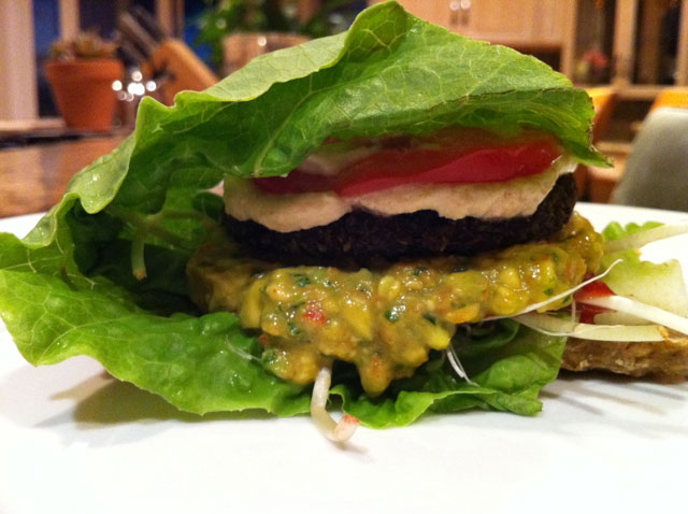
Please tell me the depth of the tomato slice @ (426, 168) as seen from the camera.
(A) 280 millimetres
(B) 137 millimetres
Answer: A
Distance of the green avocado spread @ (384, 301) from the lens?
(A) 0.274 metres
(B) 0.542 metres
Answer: A
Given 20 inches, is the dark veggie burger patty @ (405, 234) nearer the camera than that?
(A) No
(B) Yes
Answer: B
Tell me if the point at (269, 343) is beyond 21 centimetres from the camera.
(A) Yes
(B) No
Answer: A
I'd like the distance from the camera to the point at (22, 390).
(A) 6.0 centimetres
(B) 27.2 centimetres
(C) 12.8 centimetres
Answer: B
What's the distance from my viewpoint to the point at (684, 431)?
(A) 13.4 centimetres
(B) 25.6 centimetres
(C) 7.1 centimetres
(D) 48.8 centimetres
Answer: B
